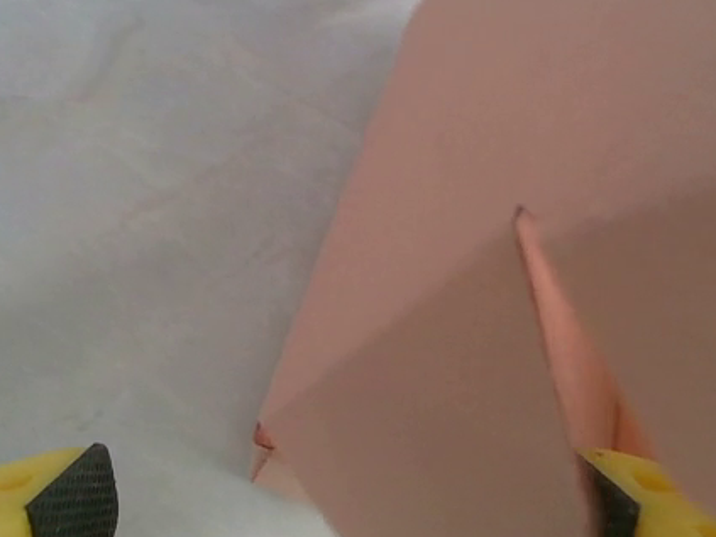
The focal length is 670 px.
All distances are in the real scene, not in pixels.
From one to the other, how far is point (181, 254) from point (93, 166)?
4.0 cm

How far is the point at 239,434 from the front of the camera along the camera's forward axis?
186 millimetres

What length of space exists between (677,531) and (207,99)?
19.3 cm

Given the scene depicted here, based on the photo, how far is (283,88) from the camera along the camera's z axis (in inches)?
9.20

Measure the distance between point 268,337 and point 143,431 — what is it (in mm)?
44

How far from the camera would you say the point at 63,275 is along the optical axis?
0.19 m

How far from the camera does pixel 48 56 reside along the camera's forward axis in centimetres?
21.0

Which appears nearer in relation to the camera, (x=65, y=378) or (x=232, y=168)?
(x=65, y=378)

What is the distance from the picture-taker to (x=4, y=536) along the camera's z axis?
66 millimetres

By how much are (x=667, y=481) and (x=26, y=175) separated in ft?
0.61

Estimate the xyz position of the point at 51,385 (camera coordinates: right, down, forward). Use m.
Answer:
(-0.082, 0.031, 0.175)

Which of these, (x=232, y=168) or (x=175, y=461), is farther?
(x=232, y=168)

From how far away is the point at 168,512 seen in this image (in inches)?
6.82

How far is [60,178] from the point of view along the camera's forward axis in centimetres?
19.7

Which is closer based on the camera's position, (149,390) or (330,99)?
(149,390)

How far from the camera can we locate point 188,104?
22.0 cm

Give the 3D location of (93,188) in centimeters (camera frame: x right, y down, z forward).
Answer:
(-8.1, -2.4, 19.9)
